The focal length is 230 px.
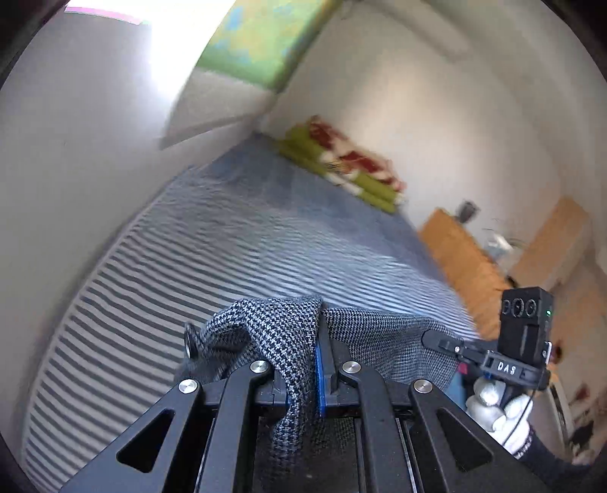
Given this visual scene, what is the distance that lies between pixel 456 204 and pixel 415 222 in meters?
0.443

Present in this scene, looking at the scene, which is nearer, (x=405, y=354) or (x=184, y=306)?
(x=405, y=354)

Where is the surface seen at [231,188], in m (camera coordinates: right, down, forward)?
(-0.256, -0.232, 0.786)

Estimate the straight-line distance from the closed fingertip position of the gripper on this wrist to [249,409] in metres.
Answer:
0.075

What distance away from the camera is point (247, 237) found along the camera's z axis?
623 millimetres

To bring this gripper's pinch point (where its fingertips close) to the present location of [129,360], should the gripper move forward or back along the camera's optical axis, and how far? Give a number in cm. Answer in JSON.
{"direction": "forward", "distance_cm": 12.6}

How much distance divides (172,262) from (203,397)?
1.461 feet

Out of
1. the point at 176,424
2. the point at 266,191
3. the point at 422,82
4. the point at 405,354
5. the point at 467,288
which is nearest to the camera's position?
the point at 176,424

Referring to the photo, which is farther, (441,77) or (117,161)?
(441,77)

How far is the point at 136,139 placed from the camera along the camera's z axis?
31.2cm

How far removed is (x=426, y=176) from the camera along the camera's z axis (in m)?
1.781

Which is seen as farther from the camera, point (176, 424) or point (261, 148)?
point (261, 148)

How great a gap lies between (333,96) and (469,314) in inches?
72.19

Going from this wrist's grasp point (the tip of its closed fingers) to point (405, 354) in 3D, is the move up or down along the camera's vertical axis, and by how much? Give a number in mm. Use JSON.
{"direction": "down", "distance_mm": 58}

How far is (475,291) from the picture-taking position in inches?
41.97

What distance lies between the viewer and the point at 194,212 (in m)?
0.591

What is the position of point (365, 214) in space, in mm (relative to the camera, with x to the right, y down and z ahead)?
(373, -236, 1347)

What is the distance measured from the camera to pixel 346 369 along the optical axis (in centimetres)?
7.7

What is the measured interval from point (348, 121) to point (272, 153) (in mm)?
766

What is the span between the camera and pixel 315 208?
1017 millimetres

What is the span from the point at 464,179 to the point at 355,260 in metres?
1.677

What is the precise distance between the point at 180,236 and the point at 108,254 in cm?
18.5

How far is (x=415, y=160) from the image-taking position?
1.745 metres

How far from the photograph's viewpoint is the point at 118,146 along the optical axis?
10.73 inches

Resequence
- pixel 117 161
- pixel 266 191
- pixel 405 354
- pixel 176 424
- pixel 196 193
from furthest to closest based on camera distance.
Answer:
pixel 266 191
pixel 196 193
pixel 117 161
pixel 405 354
pixel 176 424

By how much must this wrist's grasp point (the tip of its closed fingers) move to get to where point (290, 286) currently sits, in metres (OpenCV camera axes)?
(-0.031, 0.045, 0.433)

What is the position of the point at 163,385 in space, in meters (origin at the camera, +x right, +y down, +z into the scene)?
(-0.208, 0.195, 0.262)
